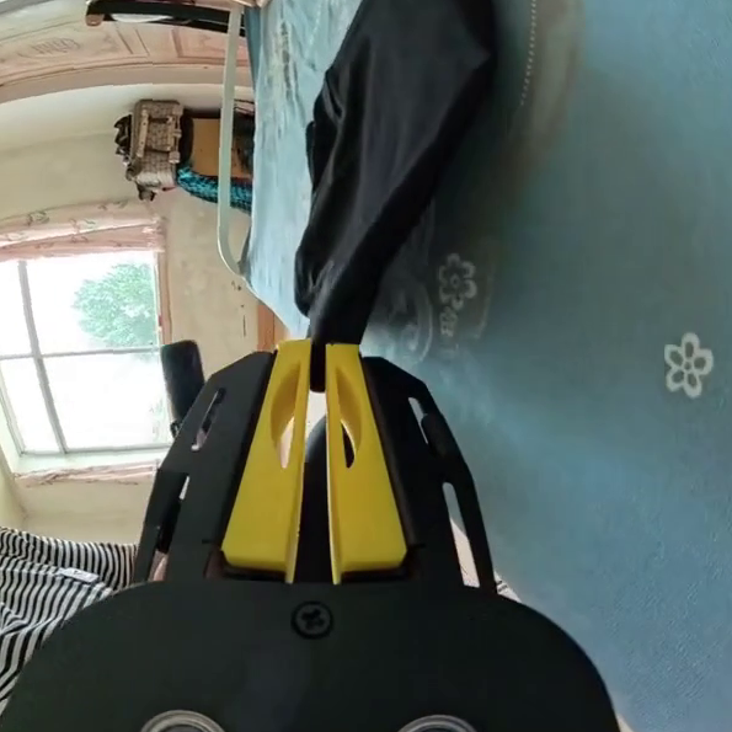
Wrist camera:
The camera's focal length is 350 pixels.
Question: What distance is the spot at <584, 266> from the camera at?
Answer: 19 centimeters

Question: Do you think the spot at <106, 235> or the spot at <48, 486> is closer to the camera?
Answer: the spot at <106, 235>

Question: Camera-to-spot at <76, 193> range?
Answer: 244 centimeters

